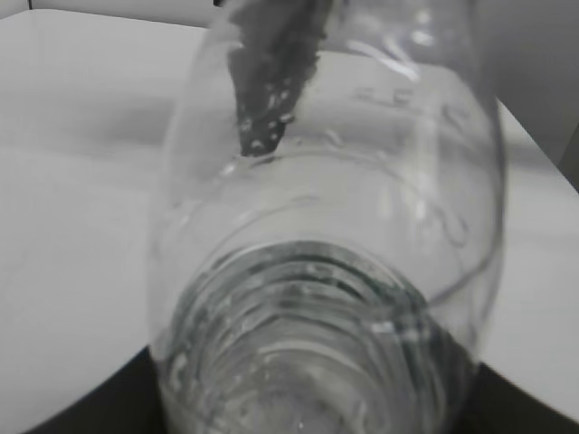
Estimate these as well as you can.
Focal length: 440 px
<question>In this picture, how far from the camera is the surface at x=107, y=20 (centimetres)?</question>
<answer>Around 48.0cm.</answer>
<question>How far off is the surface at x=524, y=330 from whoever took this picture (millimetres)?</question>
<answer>About 203mm.</answer>
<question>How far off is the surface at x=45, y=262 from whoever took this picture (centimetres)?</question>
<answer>Roughly 21.0cm from the viewpoint.</answer>
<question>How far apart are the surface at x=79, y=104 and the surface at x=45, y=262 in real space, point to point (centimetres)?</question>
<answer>Approximately 16.5cm.</answer>
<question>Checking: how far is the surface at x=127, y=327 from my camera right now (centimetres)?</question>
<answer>18.8cm, roughly.</answer>
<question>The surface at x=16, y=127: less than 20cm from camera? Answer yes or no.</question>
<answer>no</answer>
